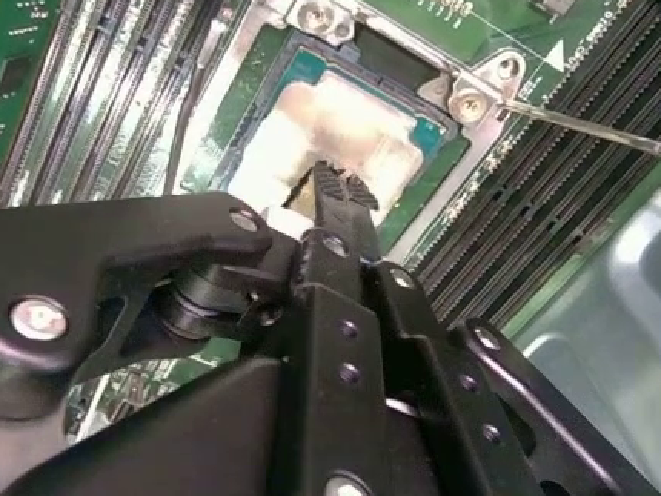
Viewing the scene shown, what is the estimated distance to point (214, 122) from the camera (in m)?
0.162

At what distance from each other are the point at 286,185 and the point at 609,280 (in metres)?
0.103

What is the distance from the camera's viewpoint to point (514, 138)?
0.173m

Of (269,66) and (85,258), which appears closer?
(85,258)

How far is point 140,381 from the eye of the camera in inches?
8.33

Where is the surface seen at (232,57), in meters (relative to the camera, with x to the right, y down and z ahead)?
(-0.025, -0.049, 0.154)

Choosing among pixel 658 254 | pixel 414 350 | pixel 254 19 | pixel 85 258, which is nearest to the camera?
pixel 85 258

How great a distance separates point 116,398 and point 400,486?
0.161 metres

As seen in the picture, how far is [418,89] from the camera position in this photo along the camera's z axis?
161 mm

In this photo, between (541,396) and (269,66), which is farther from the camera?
(269,66)

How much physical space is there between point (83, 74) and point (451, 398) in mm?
121

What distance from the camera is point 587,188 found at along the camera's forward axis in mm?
179

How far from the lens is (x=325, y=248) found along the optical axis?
12.2 cm

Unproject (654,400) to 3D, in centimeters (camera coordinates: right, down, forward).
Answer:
(8.2, 3.9, 16.1)

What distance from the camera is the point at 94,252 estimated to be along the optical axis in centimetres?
8.2

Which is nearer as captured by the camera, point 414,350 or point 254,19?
point 414,350

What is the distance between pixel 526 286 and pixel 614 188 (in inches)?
1.56

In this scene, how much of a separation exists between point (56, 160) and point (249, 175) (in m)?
0.054

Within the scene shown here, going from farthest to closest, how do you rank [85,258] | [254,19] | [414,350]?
1. [254,19]
2. [414,350]
3. [85,258]

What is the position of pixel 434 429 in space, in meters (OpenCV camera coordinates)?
(0.015, 0.026, 0.089)

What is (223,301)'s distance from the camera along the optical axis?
4.26 inches

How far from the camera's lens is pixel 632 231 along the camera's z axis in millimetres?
190

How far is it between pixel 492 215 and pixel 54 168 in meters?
0.126
